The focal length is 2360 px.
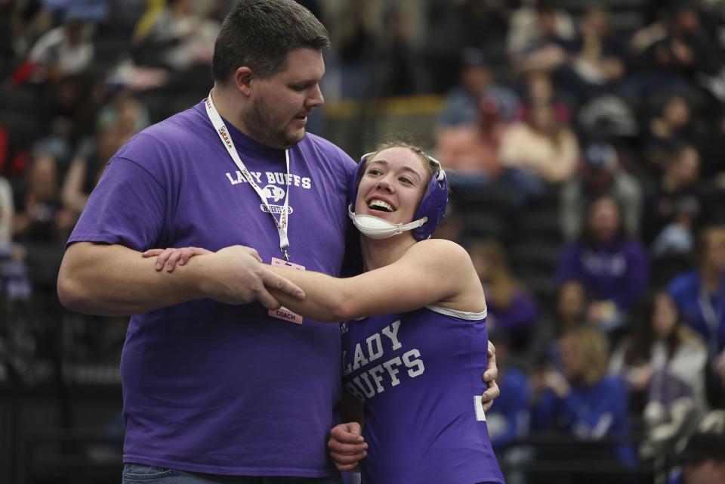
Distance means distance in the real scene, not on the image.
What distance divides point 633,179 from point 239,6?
14.0m

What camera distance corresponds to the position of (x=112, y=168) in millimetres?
6684

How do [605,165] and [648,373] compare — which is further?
[605,165]

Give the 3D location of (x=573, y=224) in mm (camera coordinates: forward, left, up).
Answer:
(20594, -1842, 148)

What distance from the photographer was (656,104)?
75.3ft

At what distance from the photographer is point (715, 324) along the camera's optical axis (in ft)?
55.5

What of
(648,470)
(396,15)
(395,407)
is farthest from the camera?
(396,15)

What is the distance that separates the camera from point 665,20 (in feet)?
82.5

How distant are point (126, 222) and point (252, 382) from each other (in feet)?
1.90

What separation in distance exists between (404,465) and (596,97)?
16.2m

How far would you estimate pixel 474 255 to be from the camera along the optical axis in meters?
17.9

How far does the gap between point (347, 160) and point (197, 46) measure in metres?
16.1

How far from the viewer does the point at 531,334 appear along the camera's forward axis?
17.8m

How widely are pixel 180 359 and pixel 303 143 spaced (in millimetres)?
1245

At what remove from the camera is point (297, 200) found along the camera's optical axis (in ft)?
23.5

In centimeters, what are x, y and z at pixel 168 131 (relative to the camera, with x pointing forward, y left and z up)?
(695, 57, 33)

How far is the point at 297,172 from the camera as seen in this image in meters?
7.35

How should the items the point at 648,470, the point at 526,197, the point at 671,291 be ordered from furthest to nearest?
the point at 526,197, the point at 671,291, the point at 648,470

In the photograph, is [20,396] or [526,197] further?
[526,197]

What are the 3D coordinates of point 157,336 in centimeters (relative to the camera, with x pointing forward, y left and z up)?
(675, 59, -27)

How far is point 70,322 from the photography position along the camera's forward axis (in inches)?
628

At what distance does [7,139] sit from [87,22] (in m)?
4.25
